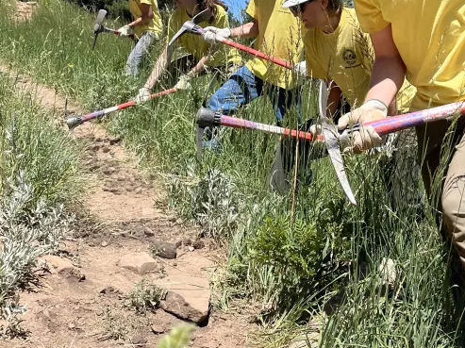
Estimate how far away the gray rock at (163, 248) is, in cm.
270.1
